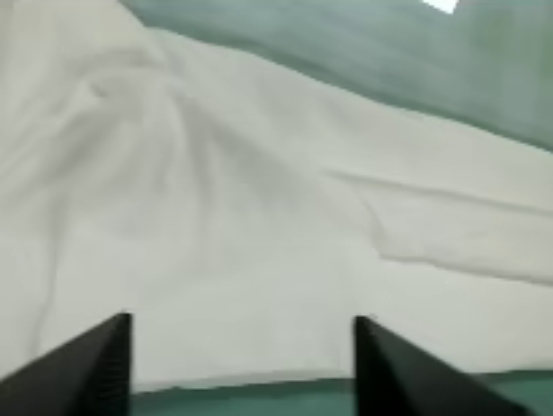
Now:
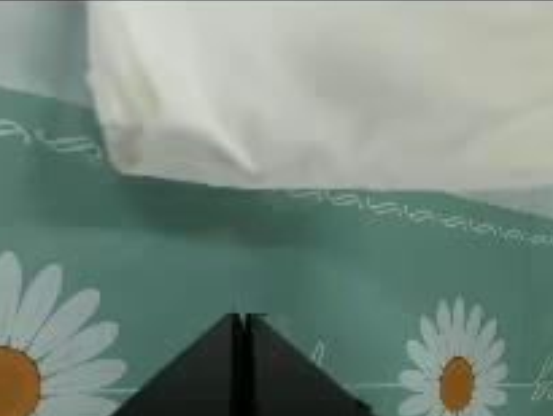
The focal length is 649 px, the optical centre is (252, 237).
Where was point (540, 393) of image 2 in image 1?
out of view
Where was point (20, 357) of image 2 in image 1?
out of view
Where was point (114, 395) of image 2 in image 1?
out of view
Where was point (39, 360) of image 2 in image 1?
out of view
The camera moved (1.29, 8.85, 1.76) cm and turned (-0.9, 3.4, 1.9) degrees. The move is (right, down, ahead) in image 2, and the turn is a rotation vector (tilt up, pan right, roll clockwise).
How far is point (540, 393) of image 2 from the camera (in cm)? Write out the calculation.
Same point in image 1: out of view, so can't triangulate
Depth ≈ 50.1 cm
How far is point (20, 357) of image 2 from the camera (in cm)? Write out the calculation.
Same point in image 1: out of view, so can't triangulate
Depth ≈ 28.2 cm
